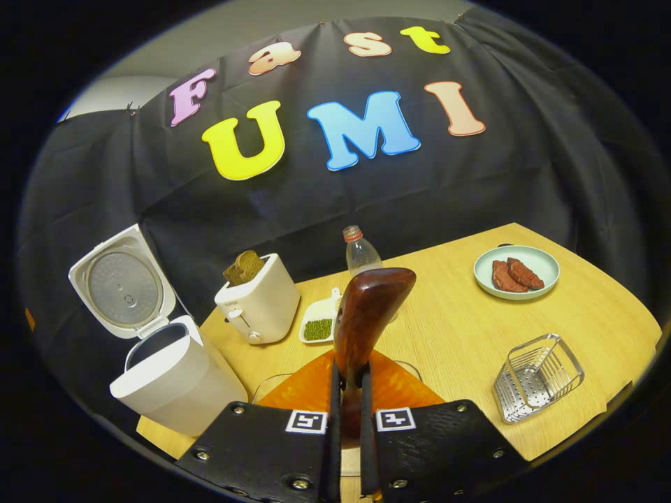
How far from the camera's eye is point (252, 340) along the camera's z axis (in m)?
0.480

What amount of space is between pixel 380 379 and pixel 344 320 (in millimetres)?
44

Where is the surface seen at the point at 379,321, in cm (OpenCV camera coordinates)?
(1.8, 3.3, 8.9)

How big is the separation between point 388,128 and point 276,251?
0.676m

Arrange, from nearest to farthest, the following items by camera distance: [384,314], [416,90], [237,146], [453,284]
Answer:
1. [384,314]
2. [453,284]
3. [416,90]
4. [237,146]

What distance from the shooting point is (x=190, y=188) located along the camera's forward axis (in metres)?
0.772

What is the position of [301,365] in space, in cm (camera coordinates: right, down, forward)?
(-7.1, 25.8, 39.7)

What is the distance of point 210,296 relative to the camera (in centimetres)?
98.5

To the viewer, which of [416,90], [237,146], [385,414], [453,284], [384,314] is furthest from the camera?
[237,146]

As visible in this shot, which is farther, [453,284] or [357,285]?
[453,284]

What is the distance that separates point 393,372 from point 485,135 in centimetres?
91.6

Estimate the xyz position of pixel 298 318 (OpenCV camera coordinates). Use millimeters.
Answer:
(-101, 201, 576)

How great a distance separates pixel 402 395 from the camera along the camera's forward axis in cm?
8.0

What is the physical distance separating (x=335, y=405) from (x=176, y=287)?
1.215 m

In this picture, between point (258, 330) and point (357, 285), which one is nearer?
point (357, 285)

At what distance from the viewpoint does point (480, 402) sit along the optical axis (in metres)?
0.190

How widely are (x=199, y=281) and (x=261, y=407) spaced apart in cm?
109.3

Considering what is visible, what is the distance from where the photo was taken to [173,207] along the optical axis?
793 millimetres

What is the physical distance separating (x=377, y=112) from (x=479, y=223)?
597 mm

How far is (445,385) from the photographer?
24.8cm

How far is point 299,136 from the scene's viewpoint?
0.710 meters

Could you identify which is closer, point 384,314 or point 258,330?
point 384,314

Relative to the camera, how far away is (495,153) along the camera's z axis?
0.611m
